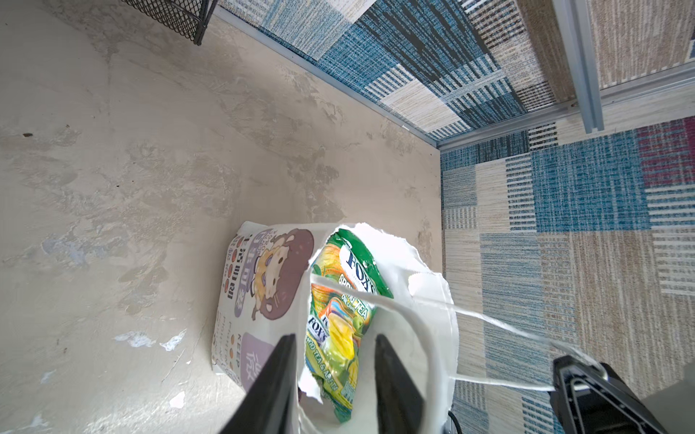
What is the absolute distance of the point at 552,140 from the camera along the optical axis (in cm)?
65.9

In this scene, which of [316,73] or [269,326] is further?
[316,73]

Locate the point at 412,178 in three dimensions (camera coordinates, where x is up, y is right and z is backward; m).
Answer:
(0.087, 0.232, -0.720)

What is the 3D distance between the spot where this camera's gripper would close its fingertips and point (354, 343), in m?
0.19

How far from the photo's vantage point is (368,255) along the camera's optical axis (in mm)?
292

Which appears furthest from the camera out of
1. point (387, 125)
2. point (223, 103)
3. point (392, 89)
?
point (387, 125)

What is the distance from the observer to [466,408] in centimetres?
74.4

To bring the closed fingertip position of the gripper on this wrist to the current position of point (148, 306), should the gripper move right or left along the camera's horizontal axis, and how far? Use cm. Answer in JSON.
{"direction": "left", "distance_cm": 22.9}

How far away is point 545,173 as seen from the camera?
66.1cm

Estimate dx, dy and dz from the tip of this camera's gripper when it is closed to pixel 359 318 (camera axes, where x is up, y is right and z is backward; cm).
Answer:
(-6.8, 3.1, -19.1)

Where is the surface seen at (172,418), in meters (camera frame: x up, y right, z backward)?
(-0.249, -0.204, -0.308)

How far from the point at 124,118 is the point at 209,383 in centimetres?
34.8

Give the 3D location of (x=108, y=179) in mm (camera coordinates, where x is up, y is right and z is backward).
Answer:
(34, -267, -288)

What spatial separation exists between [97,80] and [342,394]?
433 millimetres

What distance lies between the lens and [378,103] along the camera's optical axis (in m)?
0.67

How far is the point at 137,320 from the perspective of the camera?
294mm

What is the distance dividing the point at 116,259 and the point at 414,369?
36.8 cm

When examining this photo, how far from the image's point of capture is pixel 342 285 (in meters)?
0.26

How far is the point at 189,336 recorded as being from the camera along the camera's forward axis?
327 mm

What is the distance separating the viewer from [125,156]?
0.30 metres

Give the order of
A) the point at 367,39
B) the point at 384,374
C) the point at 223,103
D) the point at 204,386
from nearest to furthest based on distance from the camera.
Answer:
the point at 384,374, the point at 204,386, the point at 223,103, the point at 367,39

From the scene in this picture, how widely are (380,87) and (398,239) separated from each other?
1.551ft

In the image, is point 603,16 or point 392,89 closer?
point 603,16

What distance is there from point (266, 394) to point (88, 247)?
33.1cm

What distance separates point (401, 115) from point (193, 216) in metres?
0.62

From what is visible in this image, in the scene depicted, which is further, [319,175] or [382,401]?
[319,175]

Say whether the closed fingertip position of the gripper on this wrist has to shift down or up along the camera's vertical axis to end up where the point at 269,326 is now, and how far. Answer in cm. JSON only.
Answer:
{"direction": "down", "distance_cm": 3.6}
